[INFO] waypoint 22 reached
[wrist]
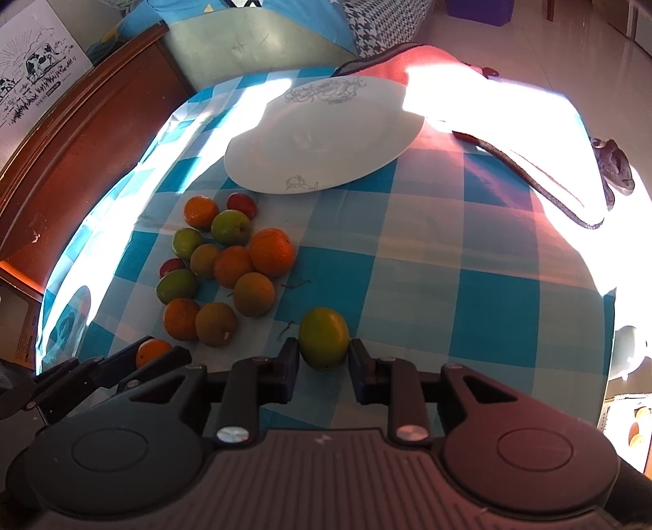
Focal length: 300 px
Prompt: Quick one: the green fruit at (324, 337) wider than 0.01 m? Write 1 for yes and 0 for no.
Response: 1

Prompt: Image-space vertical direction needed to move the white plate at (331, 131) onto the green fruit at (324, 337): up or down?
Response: down

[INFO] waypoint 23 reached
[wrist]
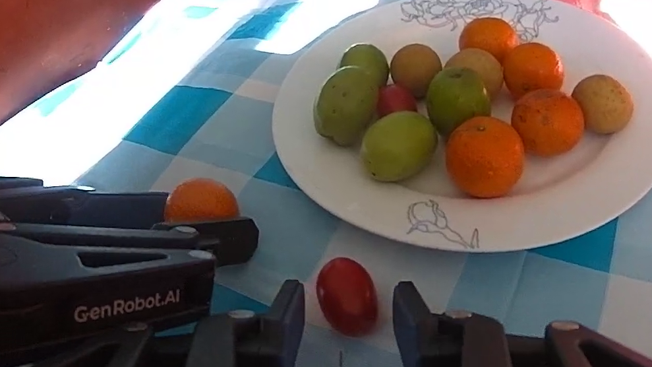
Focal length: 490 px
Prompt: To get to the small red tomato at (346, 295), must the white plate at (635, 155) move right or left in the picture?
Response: left

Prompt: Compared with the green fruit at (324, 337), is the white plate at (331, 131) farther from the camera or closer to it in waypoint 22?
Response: farther

